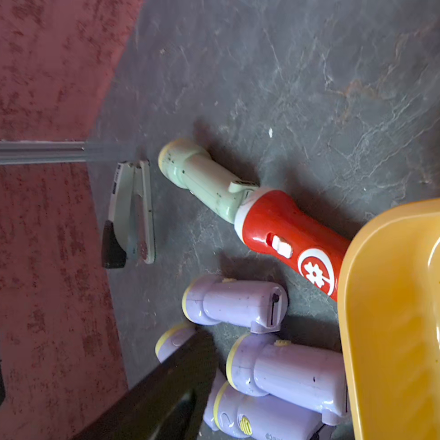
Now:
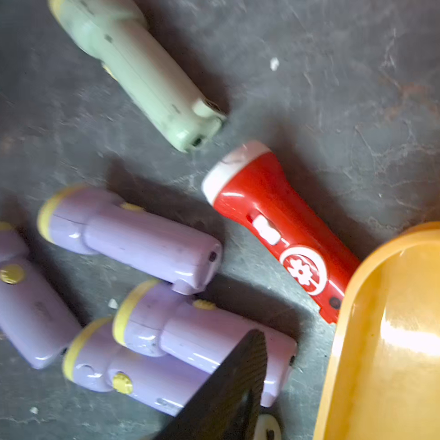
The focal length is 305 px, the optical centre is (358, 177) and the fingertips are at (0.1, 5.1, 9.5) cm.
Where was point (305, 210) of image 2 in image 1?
[310, 223]
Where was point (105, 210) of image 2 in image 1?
[211, 287]
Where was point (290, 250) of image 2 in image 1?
[301, 257]
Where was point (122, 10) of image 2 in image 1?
[189, 152]
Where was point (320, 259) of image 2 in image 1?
[324, 255]
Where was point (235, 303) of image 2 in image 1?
[307, 337]
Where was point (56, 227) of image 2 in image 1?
[189, 308]
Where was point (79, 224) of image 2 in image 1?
[198, 301]
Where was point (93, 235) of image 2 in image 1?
[207, 307]
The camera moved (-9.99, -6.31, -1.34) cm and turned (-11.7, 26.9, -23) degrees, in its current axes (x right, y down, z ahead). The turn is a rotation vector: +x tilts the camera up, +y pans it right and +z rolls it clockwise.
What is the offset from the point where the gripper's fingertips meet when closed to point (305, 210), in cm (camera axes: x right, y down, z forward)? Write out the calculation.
Match in image 1: (310, 223)
Lens distortion: small
Without the rotation = (310, 223) rotated by (11.7, -26.9, 23) degrees = (137, 103)
Parallax in x = 137 − 305 = -168 px
Pixels from centre = 137 − 358 = -221 px
Depth = (focal length × move right − pixels from centre × move ahead) / parallax = (305 × (-9.99) − (-221) × (-1.34)) / (-168) = (-3046.95 − 296.14) / (-168) = -3343.09 / (-168) = 19.9 cm
Right of the camera ≈ -3.4 cm
Down from the camera ≈ 2.0 cm
Offset = (right, down, depth) − fingertips = (-3.4, 2.0, 19.9) − (0.1, 5.1, 9.5) = (-3.5, -3.1, 10.4) cm
Between the fingers? no
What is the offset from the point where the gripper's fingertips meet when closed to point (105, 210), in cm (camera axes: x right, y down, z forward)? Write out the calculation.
Match in image 1: (211, 287)
Lens distortion: small
Without the rotation = (211, 287) rotated by (11.7, -26.9, 23) degrees = (-65, 126)
Parallax in x = -65 − 105 = -170 px
Pixels from centre = -65 − 358 = -423 px
Depth = (focal length × move right − pixels from centre × move ahead) / parallax = (305 × (-9.99) − (-423) × (-1.34)) / (-170) = (-3046.95 − 566.82) / (-170) = -3613.77 / (-170) = 21.3 cm
Right of the camera ≈ -17.7 cm
Down from the camera ≈ 2.1 cm
Offset = (right, down, depth) − fingertips = (-17.7, 2.1, 21.3) − (0.1, 5.1, 9.5) = (-17.8, -3.0, 11.8) cm
Between the fingers? no
